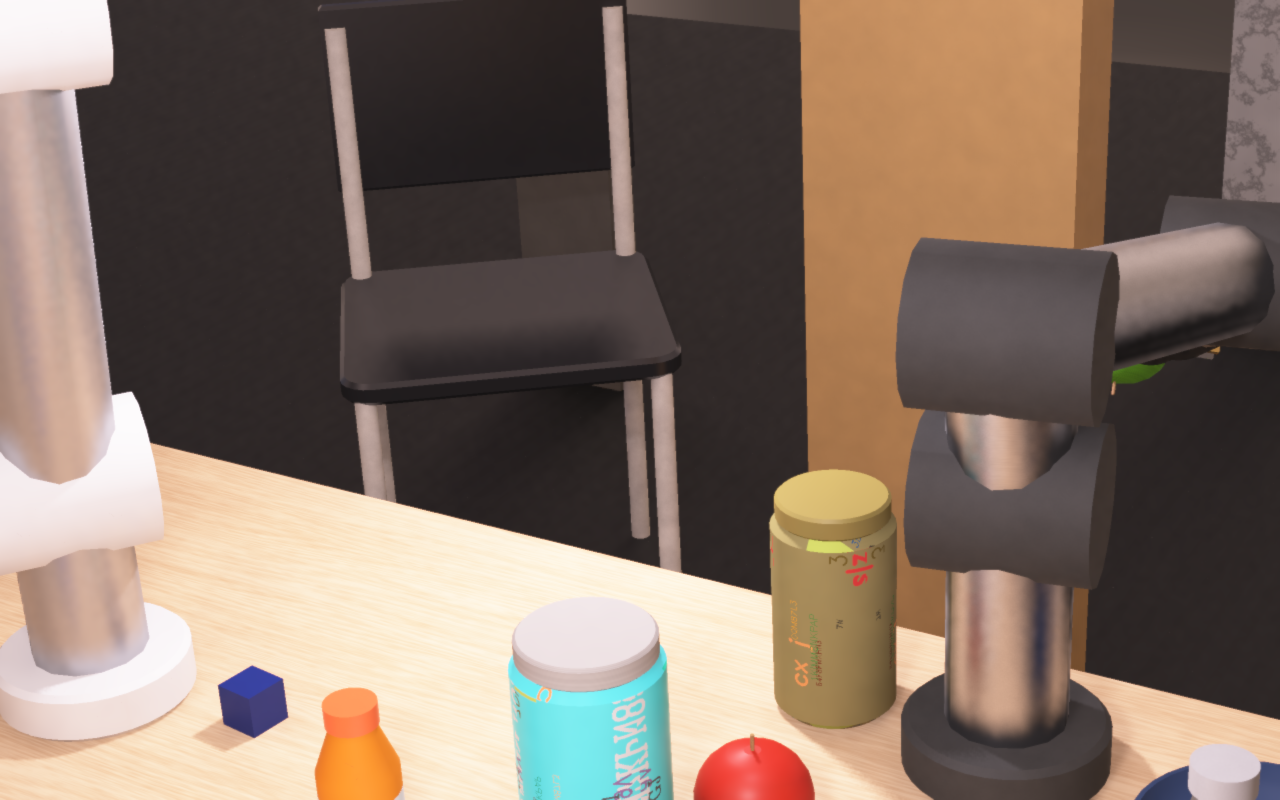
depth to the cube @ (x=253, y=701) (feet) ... 4.4
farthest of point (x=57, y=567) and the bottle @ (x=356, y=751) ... point (x=57, y=567)
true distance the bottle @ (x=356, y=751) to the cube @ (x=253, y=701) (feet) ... 0.8
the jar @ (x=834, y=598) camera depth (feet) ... 4.2
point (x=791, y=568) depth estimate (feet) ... 4.2
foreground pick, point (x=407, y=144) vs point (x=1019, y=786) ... point (x=1019, y=786)
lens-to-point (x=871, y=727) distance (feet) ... 4.4
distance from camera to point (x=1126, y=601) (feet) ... 9.8
